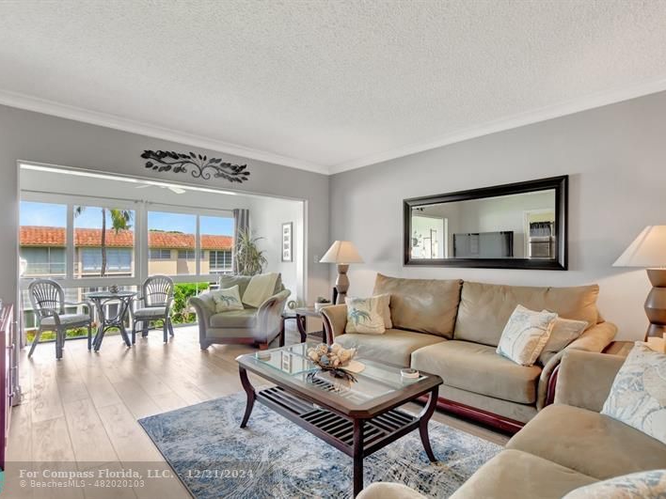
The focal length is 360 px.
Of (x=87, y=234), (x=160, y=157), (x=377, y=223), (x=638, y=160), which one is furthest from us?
(x=87, y=234)

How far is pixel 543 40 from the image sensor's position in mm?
2206

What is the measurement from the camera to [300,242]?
544 cm

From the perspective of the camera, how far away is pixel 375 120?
3582 millimetres

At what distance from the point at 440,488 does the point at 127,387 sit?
9.31ft

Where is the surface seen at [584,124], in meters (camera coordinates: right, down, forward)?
(2.18, -1.08, 3.00)

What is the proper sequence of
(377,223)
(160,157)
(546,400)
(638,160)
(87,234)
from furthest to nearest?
(87,234) > (377,223) > (160,157) > (638,160) > (546,400)

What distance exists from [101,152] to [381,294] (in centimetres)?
324

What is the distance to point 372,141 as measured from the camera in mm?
4218

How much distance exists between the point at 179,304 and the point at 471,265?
5.26 meters

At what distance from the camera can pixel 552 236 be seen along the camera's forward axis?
126 inches

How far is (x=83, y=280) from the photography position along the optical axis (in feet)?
18.6

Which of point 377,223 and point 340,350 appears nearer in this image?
point 340,350

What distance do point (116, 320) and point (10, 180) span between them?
2.28 m

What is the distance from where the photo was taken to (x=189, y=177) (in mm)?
4209

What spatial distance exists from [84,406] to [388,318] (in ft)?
9.05

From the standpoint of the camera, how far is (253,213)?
292 inches

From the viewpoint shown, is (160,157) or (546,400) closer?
(546,400)

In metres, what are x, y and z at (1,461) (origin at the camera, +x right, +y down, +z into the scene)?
(-1.81, 1.16, 2.00)

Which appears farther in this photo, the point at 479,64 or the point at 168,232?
the point at 168,232

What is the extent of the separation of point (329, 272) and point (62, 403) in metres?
3.49

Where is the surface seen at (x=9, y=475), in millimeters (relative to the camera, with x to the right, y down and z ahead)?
(-1775, 1248, 2013)

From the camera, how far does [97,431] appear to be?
249 centimetres
